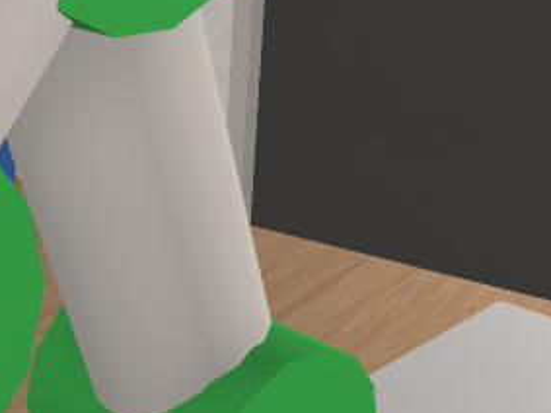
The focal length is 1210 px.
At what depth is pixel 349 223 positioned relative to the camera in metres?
1.234

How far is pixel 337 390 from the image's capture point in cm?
47.0

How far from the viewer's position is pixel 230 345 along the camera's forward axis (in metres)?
0.439

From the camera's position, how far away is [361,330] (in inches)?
33.49

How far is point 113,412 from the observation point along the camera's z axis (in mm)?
459
